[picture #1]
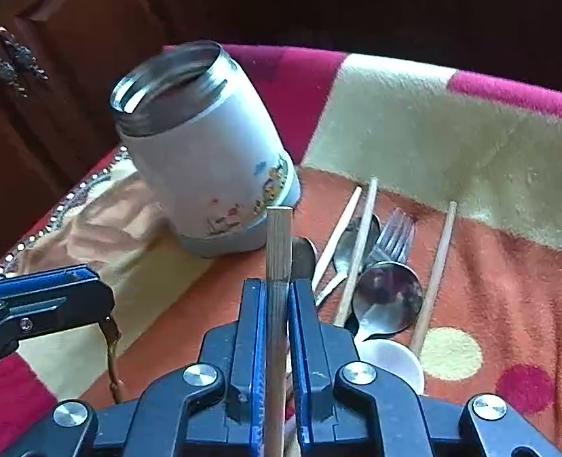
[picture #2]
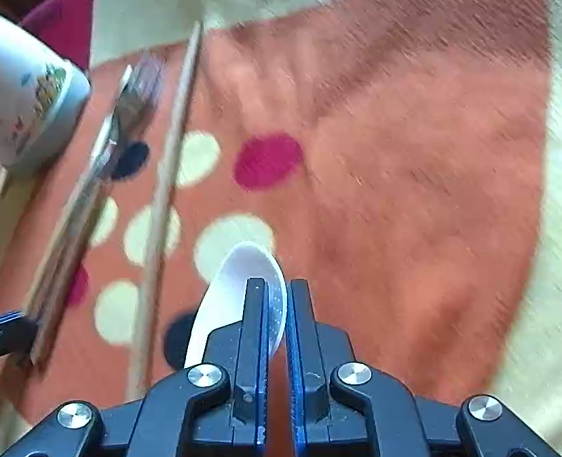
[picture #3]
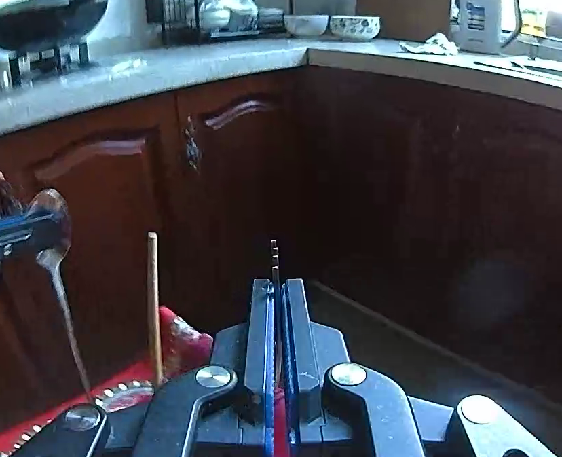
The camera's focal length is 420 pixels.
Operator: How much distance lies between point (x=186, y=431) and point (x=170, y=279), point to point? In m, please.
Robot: 0.948
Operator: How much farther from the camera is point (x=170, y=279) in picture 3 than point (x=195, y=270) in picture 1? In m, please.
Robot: 0.671
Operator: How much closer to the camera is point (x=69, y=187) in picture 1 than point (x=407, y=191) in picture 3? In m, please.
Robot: 0.139
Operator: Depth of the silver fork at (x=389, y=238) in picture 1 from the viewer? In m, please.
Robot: 0.263
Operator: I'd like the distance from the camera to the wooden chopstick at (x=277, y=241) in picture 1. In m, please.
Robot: 0.123
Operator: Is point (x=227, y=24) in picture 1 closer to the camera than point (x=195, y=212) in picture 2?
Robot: No
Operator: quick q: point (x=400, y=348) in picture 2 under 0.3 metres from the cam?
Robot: Yes
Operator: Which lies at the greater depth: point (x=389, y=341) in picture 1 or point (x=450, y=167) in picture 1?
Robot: point (x=450, y=167) in picture 1
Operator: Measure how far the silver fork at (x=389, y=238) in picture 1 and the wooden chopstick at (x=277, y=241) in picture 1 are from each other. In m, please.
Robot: 0.156
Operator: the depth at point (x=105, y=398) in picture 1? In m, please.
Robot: 0.256
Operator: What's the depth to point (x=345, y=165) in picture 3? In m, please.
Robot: 1.072
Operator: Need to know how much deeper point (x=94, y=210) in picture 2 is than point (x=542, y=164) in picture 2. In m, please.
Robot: 0.115
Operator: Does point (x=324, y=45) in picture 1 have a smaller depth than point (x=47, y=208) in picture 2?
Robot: No
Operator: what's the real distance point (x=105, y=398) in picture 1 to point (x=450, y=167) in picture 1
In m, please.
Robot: 0.286
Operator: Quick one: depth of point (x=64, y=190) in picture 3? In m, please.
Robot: 0.709
